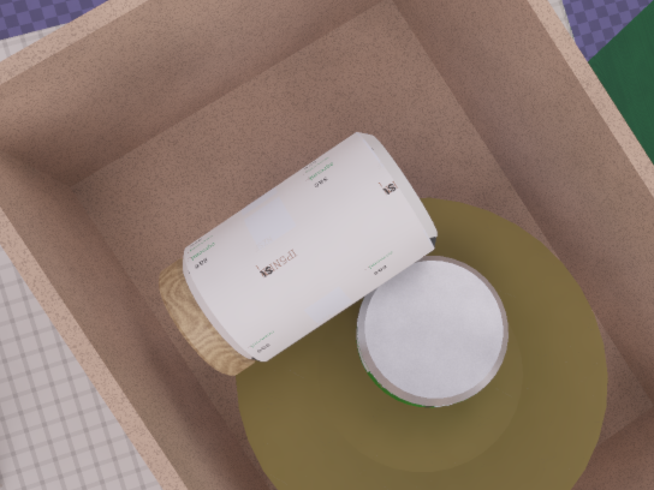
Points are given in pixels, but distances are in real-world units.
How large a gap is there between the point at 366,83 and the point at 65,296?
0.282 meters

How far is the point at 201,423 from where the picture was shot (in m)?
0.421

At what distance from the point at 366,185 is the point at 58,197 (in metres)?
0.233

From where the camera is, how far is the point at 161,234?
1.642 feet

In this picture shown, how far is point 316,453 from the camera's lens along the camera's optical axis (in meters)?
0.369

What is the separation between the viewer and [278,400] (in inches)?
15.05

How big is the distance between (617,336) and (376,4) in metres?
0.316

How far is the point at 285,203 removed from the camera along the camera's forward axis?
0.331 m

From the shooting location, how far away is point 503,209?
0.507 m

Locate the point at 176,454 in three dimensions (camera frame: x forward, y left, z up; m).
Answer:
(0.337, 0.076, -0.107)

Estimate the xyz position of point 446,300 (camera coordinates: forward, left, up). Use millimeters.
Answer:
(363, -67, -31)

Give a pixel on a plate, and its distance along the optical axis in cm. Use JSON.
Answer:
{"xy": [449, 454], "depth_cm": 36.9}

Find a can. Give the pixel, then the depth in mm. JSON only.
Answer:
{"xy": [433, 333], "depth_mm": 358}

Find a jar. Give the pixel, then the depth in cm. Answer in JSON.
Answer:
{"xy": [297, 256], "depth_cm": 32.2}

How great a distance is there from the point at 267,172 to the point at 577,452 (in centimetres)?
29.4

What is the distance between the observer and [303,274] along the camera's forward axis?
0.323 meters

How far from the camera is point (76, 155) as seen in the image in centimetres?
46.0
